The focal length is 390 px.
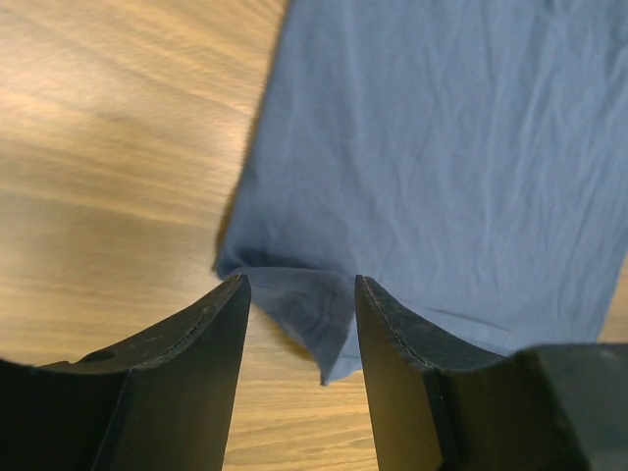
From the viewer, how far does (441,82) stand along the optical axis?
0.884 ft

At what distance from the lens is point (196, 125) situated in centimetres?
19.9

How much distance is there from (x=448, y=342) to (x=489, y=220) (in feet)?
0.922

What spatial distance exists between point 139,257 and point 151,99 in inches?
3.15

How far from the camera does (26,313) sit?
181 mm

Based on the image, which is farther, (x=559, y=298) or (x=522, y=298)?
(x=559, y=298)

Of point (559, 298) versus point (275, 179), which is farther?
point (559, 298)

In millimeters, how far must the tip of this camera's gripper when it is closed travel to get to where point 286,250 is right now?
93

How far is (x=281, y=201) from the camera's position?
0.232 meters

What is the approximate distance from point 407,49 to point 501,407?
25.7 centimetres

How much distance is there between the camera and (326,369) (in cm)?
19.3

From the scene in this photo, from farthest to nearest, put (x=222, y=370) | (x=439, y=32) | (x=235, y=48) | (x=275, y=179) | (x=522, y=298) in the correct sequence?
(x=522, y=298), (x=439, y=32), (x=275, y=179), (x=235, y=48), (x=222, y=370)

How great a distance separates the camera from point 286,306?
0.218 metres

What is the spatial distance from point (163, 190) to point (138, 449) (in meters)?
0.157

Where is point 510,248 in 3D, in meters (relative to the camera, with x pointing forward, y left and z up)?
(0.355, -0.180, -0.007)

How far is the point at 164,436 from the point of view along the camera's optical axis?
68 millimetres

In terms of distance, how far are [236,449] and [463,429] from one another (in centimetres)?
25.0

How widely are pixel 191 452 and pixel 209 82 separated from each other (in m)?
0.174

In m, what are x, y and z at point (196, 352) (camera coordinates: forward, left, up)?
(0.085, 0.027, -0.025)

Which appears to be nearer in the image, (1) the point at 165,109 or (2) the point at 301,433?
(1) the point at 165,109

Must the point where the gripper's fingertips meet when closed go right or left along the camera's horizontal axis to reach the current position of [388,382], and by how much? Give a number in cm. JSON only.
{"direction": "right", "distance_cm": 2.1}

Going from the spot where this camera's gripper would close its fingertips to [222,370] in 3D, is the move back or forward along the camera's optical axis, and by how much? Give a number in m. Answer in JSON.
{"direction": "back", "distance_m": 0.042}

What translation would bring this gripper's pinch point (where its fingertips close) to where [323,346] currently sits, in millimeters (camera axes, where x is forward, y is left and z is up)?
(46, -9, -38)

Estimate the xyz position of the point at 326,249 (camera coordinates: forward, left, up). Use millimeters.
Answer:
(256, -6, -6)

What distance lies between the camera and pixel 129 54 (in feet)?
0.580

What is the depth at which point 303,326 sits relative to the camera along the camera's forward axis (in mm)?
206

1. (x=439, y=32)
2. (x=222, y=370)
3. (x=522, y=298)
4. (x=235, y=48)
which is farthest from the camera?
(x=522, y=298)
